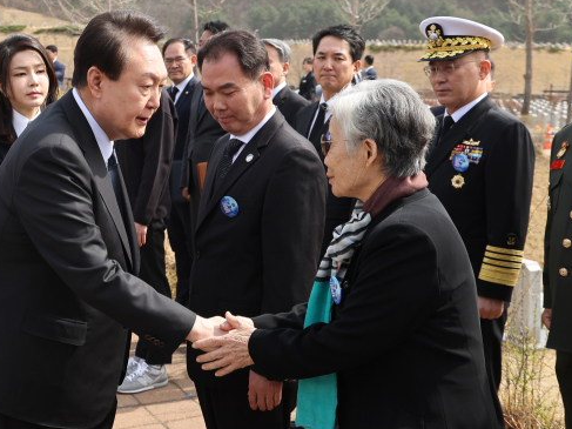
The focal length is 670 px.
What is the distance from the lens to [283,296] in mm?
2422

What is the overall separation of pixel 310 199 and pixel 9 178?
1.05 m

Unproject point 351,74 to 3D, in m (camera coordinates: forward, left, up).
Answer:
(4.75, -0.46, 0.99)

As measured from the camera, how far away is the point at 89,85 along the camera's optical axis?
2130 mm

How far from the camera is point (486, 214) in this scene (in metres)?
3.25

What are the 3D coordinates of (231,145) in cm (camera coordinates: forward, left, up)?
(270, 22, 28)

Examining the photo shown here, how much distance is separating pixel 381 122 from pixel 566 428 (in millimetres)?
2032

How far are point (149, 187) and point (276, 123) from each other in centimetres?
220

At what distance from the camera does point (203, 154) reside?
192 inches

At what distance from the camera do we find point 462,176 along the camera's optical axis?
326 centimetres

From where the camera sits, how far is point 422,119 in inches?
75.7

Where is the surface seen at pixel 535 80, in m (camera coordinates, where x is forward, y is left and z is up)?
(51.93, -19.06, 10.26)

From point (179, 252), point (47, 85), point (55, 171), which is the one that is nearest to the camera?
point (55, 171)

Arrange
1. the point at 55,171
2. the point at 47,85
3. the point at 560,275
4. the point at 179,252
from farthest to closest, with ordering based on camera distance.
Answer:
the point at 179,252, the point at 47,85, the point at 560,275, the point at 55,171

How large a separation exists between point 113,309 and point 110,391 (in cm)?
37

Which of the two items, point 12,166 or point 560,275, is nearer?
point 12,166

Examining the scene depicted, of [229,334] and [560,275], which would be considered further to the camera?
[560,275]

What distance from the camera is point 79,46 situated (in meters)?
2.11

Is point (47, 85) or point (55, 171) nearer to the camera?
point (55, 171)

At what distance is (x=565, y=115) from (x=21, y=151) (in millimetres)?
26331

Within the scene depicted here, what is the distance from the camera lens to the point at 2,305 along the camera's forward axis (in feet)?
6.60

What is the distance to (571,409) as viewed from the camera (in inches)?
123

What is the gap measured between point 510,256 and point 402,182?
4.69ft
